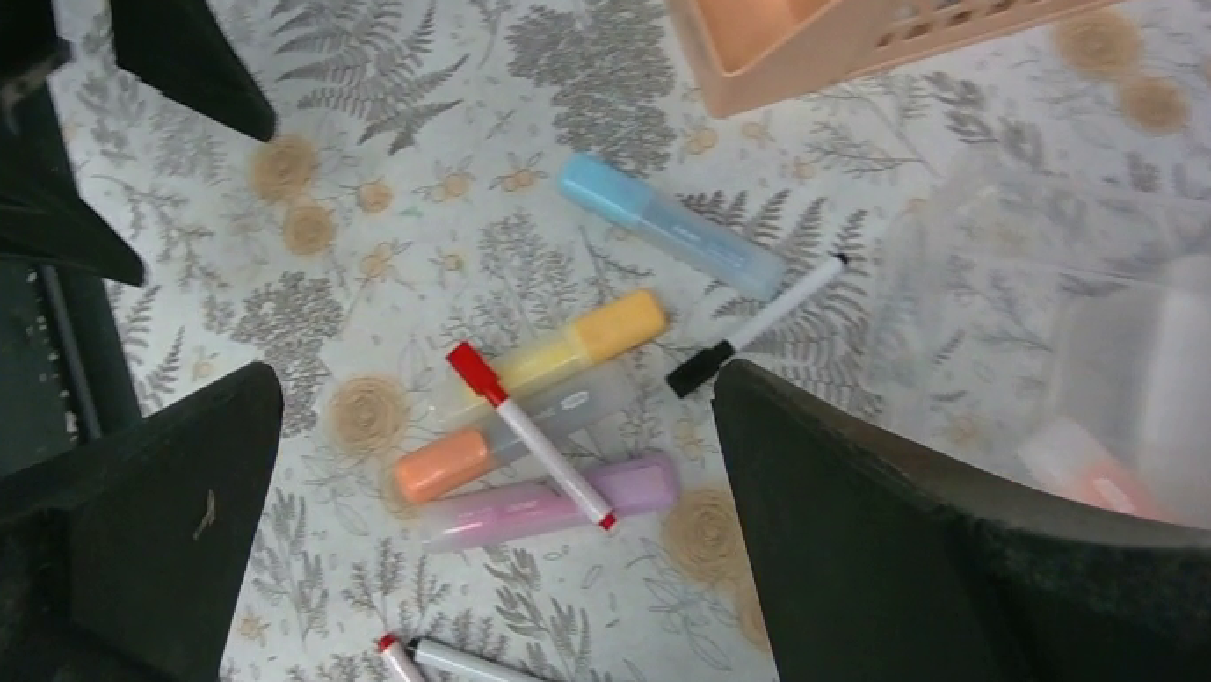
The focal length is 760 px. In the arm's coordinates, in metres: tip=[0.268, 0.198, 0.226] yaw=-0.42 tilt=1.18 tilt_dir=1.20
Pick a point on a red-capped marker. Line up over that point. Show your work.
Red-capped marker: pixel (480, 380)
Spot straight below the gripper: (558, 456)
Offset right in the image ≈ -0.034 m
Offset up in the image ≈ 0.034 m
Image right, in the arm's axes = (cos(yaw), sin(yaw)) = (cos(-0.42), sin(-0.42)) = (0.913, -0.408)
Image up, in the arm's axes = (-sin(yaw), cos(yaw)) = (0.408, 0.913)
Move = offset right × image right + offset up × image up = -0.034 × (0.913, -0.408) + 0.034 × (0.408, 0.913) = (-0.017, 0.045) m
Goal = tip + move = (0.268, 0.198) + (-0.017, 0.045) = (0.251, 0.243) m
Distance to move = √((-0.017)² + 0.045²) = 0.048 m
Lined up before moving (within 0.02 m)? 0.048 ≥ 0.02, so no
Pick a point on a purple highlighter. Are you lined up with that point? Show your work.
Purple highlighter: pixel (501, 514)
Spot straight below the gripper: (558, 456)
Offset right in the image ≈ -0.027 m
Offset up in the image ≈ -0.024 m
Image right, in the arm's axes = (cos(yaw), sin(yaw)) = (cos(-0.42), sin(-0.42)) = (0.913, -0.408)
Image up, in the arm's axes = (-sin(yaw), cos(yaw)) = (0.408, 0.913)
Move = offset right × image right + offset up × image up = -0.027 × (0.913, -0.408) + (-0.024) × (0.408, 0.913) = (-0.034, -0.011) m
Goal = tip + move = (0.268, 0.198) + (-0.034, -0.011) = (0.234, 0.187) m
Distance to move = √((-0.034)² + (-0.011)²) = 0.036 m
Lined up (within 0.02 m)? 0.036 ≥ 0.02, so no
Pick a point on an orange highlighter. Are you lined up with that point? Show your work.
Orange highlighter: pixel (626, 324)
Spot straight below the gripper: (558, 456)
Offset right in the image ≈ 0.033 m
Offset up in the image ≈ 0.059 m
Image right, in the arm's axes = (cos(yaw), sin(yaw)) = (cos(-0.42), sin(-0.42)) = (0.913, -0.408)
Image up, in the arm's axes = (-sin(yaw), cos(yaw)) = (0.408, 0.913)
Move = offset right × image right + offset up × image up = 0.033 × (0.913, -0.408) + 0.059 × (0.408, 0.913) = (0.054, 0.040) m
Goal = tip + move = (0.268, 0.198) + (0.054, 0.040) = (0.322, 0.238) m
Distance to move = √(0.054² + 0.040²) = 0.067 m
Lined up (within 0.02 m)? 0.067 ≥ 0.02, so no
